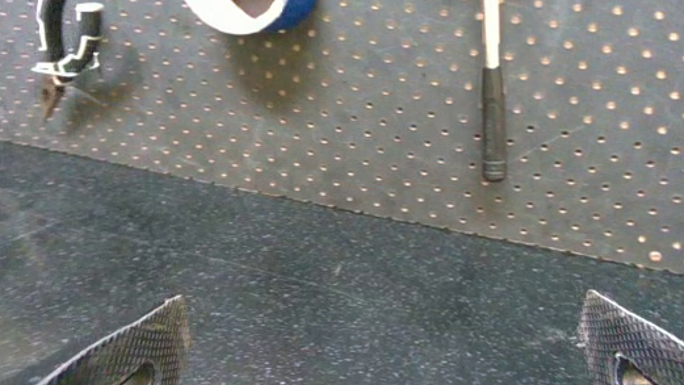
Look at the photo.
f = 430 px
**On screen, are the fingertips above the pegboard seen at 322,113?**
no

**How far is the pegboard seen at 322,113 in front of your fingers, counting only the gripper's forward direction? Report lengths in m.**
0.273

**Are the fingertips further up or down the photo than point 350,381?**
up

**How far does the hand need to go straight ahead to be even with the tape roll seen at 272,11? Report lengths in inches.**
9.2

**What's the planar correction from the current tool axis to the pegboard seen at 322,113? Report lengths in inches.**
left by 2.3; down by 2.4

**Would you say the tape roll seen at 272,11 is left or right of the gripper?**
left

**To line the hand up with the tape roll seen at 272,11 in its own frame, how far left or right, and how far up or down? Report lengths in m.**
left by 0.081; up by 0.030

